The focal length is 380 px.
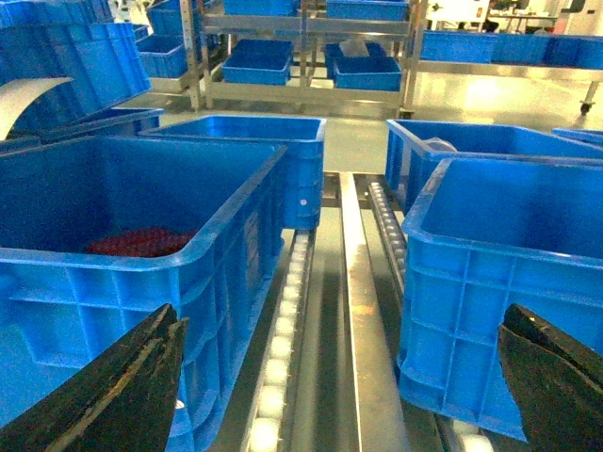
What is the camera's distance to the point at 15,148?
0.544 meters

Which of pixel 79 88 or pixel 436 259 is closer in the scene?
pixel 436 259

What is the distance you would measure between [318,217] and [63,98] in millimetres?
511

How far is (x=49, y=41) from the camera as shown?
2.172 feet

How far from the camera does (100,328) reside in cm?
23.1

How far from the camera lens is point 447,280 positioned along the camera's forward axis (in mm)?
282

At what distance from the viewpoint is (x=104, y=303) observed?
21.5 centimetres

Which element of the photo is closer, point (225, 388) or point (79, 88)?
point (225, 388)

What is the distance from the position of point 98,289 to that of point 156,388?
0.523ft

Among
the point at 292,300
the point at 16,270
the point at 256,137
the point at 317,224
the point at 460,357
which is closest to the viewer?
the point at 16,270

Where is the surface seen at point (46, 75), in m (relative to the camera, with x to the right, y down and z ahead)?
(-0.455, -0.276, 0.655)

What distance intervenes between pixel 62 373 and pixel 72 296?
0.073 metres

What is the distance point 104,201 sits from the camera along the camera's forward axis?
0.633 m

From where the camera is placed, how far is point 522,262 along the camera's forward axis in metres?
0.253

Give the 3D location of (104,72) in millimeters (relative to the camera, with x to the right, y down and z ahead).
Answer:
(-433, -343, 795)

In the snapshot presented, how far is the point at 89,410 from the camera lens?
0.218ft

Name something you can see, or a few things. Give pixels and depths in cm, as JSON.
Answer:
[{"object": "box", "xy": [509, 273], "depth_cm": 25.9}]
